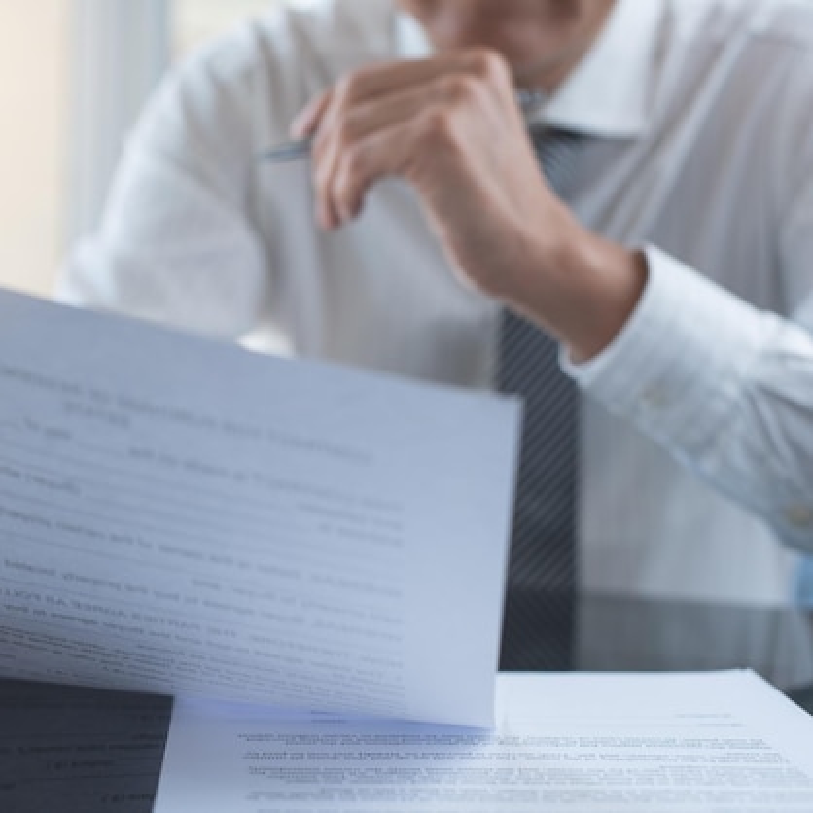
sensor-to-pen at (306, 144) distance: 90.3 cm.
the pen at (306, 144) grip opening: 0.9 cm.
